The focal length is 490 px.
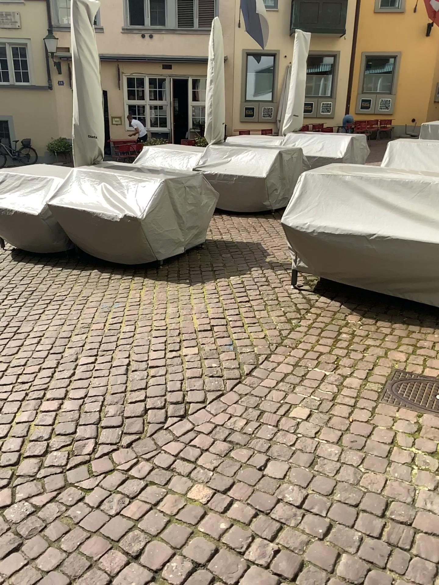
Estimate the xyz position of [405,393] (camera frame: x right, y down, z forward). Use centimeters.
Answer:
(97, 56, 254)

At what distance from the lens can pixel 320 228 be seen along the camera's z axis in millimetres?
3445

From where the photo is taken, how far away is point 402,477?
1.97m

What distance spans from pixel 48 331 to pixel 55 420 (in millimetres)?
1206

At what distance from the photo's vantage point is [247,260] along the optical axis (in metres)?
4.85

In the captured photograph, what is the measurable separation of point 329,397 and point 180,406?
782 millimetres

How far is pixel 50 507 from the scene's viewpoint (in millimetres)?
1961

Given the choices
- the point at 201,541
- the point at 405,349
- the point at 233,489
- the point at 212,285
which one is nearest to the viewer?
the point at 201,541

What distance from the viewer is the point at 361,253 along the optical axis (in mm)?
3391

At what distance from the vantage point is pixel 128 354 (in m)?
3.13

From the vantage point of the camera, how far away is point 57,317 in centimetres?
381

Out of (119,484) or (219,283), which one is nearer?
(119,484)

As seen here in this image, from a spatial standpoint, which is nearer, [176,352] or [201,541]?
[201,541]

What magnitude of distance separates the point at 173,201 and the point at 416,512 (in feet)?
12.0

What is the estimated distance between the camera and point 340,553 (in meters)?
1.68

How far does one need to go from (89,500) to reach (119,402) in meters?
0.69

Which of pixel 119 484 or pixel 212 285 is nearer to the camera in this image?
pixel 119 484

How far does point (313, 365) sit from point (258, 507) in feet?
3.75

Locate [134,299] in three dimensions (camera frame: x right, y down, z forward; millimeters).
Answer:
(-698, 111, 4062)

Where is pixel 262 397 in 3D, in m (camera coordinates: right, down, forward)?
(0.24, 0.60, 2.60)

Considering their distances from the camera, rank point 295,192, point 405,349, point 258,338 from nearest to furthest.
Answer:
point 405,349
point 258,338
point 295,192

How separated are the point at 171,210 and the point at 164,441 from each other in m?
2.95

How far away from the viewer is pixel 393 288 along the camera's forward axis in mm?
3488
